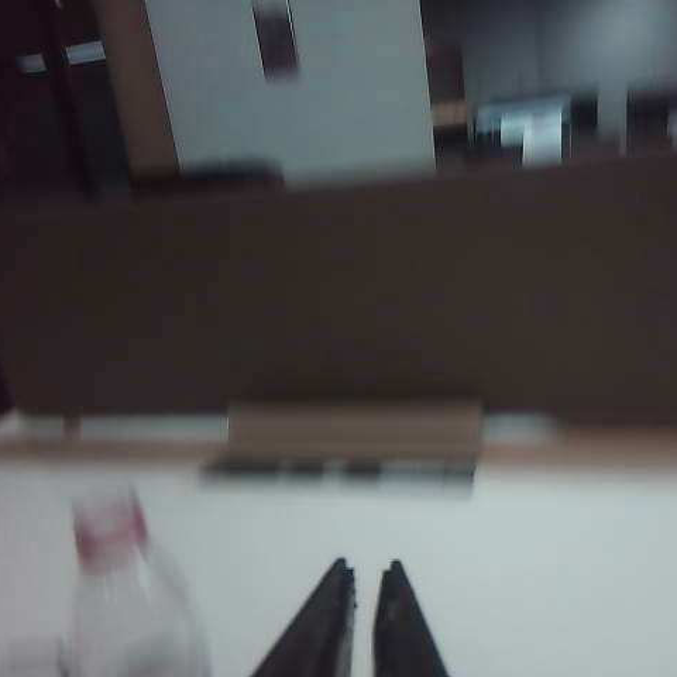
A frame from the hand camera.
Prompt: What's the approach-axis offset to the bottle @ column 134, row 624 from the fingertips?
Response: The bottle @ column 134, row 624: 12.4 centimetres.

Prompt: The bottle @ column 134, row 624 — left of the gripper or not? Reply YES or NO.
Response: YES

